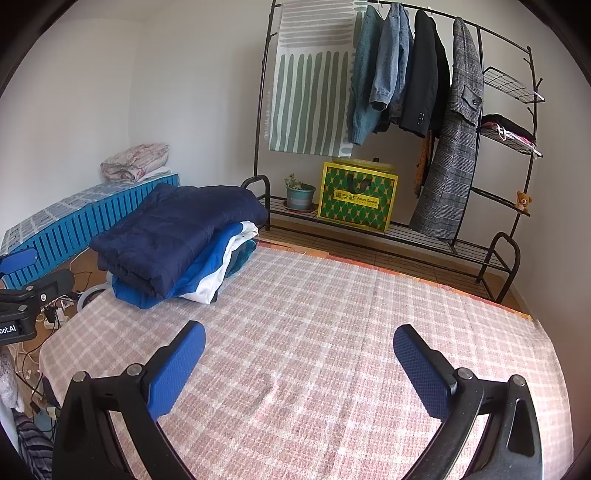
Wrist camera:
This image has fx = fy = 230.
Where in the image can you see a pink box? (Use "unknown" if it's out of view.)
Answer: unknown
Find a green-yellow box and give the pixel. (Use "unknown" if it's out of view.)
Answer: x=356, y=199
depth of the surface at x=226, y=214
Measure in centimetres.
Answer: Approximately 43 centimeters
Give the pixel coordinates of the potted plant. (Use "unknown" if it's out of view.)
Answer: x=299, y=192
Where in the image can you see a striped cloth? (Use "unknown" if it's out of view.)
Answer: x=314, y=92
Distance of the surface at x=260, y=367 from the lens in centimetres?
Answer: Approximately 30 centimeters
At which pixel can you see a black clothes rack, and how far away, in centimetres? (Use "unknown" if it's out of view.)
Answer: x=491, y=240, 105 centimeters
